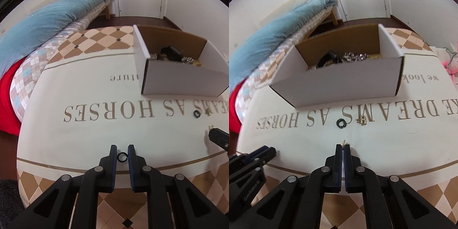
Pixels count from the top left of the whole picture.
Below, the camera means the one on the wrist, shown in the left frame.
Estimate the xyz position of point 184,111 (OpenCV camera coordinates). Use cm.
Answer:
(11.2, -0.6, 14.7)

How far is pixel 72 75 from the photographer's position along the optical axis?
0.203 meters

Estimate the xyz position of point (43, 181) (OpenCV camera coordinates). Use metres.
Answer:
(-0.120, 0.107, 0.125)

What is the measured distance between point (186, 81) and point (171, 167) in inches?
4.81

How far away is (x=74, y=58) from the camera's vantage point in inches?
9.04

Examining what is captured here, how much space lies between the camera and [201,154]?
11.5 cm

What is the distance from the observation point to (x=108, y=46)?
23.4 centimetres

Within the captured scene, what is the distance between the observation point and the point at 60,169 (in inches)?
5.20

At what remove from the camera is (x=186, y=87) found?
138 millimetres

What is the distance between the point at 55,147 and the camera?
14.7 cm

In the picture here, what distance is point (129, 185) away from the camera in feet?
0.381

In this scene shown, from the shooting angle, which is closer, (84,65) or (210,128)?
(210,128)

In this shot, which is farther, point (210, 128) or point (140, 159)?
point (210, 128)

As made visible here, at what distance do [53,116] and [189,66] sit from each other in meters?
0.217

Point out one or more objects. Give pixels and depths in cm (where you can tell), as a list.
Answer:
- gold earring [208, 111]: 14.0 cm
- small black ring [122, 157]
- white cardboard box [182, 81]: 12.6 cm
- dark fluffy seat [4, 199]

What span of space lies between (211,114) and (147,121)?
5.13 inches

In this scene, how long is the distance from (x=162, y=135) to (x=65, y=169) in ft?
0.485

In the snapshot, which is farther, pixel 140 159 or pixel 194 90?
pixel 194 90
